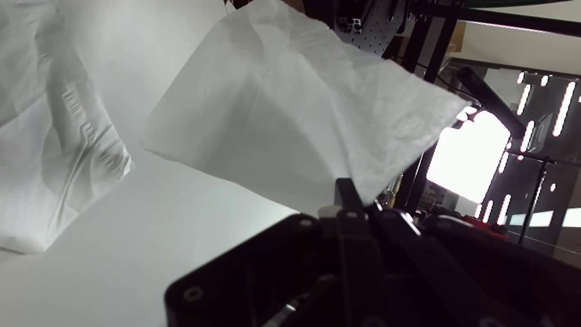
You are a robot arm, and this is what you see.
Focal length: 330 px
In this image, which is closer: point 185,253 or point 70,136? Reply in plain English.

Should be point 70,136.

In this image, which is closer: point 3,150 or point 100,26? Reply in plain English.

Should be point 3,150.

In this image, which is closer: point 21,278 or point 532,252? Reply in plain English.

Should be point 532,252.

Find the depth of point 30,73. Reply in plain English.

Close to 22.8 centimetres.

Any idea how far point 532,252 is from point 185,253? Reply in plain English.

The distance is about 41.8 centimetres.

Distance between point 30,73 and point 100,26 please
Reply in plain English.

Approximately 6.8 centimetres.

